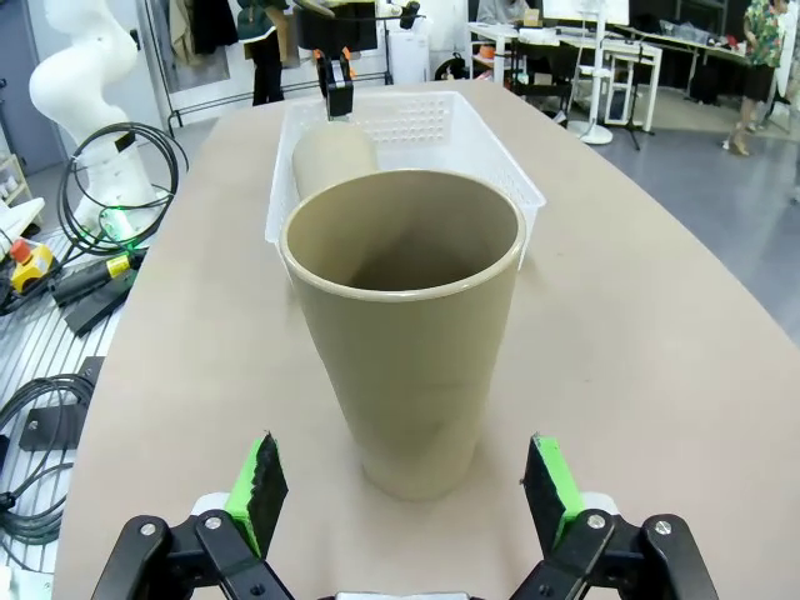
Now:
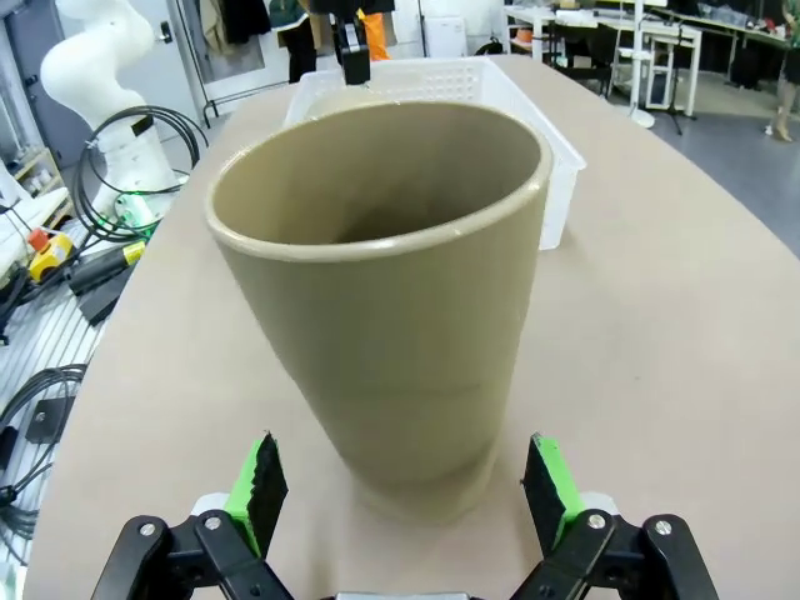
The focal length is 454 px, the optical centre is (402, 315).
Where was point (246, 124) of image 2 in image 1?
[227, 144]
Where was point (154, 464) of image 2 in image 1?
[175, 461]
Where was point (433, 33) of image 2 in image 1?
[397, 47]
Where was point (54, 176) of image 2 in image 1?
[20, 184]
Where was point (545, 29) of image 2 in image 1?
[508, 46]
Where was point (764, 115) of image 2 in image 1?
[722, 130]
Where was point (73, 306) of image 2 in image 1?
[56, 318]
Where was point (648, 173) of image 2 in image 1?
[600, 200]
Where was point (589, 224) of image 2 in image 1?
[546, 248]
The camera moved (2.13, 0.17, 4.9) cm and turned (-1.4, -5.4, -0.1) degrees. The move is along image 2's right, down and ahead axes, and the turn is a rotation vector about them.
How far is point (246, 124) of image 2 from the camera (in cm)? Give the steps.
Match in image 1: (227, 144)
Lens distortion: too large to triangulate
Depth ≈ 65.9 cm
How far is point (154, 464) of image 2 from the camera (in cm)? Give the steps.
Match in image 1: (175, 461)
Lens distortion: too large to triangulate
Depth ≈ 22.7 cm
